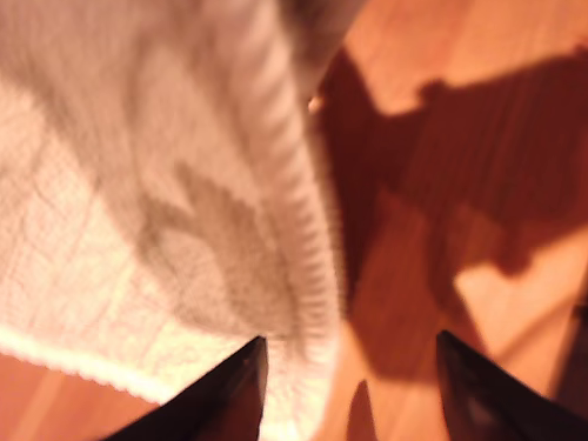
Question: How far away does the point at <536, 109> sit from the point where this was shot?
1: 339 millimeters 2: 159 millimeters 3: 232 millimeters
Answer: 3

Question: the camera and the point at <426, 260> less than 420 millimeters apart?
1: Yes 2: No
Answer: 1

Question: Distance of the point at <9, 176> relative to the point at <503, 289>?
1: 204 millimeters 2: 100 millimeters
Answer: 1

